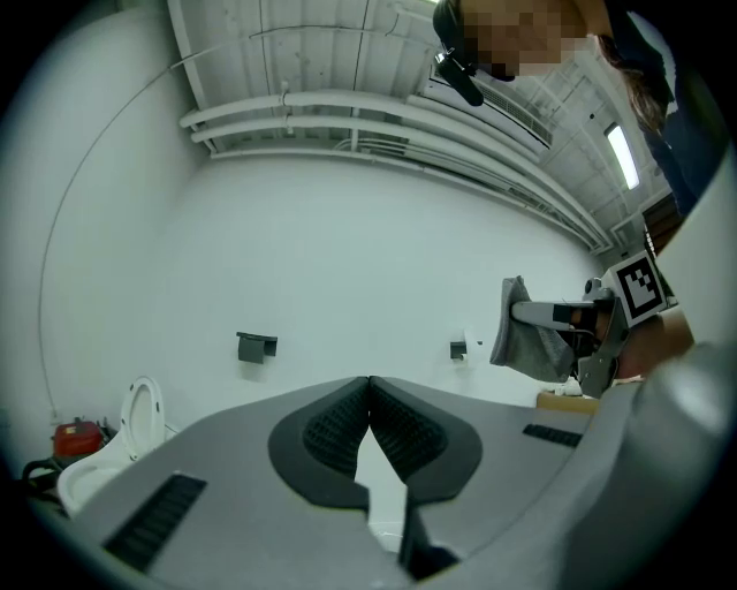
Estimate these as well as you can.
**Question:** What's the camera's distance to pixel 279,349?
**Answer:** Depth: 0.90 meters.

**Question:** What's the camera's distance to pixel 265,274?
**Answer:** Depth: 1.01 meters.

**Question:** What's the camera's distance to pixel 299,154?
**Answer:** Depth: 1.39 meters.

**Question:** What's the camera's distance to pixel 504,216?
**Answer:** Depth: 1.63 meters.

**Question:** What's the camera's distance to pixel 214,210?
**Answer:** Depth: 1.08 meters.

